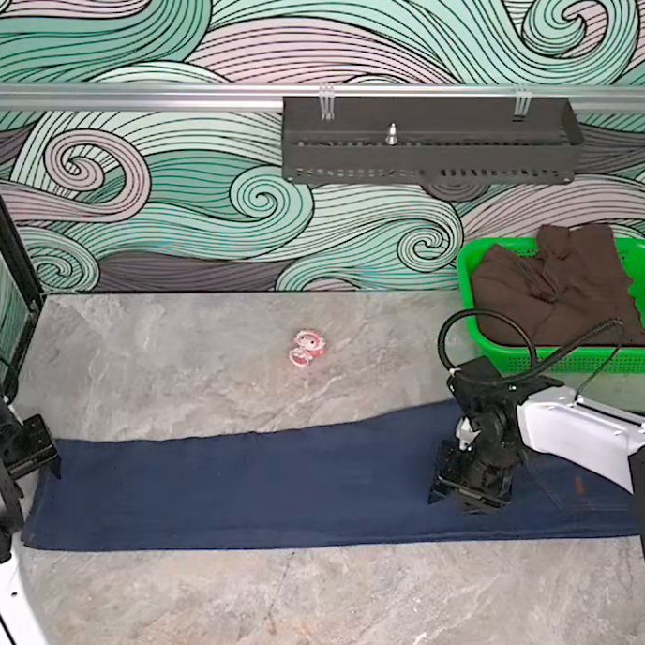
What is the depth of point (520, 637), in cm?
85.6
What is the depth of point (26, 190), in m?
1.119
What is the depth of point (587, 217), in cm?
118.0
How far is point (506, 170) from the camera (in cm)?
94.4
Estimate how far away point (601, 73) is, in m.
0.980
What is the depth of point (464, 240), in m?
1.217
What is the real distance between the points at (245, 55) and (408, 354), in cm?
53.8
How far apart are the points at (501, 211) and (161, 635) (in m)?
0.846
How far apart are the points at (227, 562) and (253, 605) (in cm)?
7.0
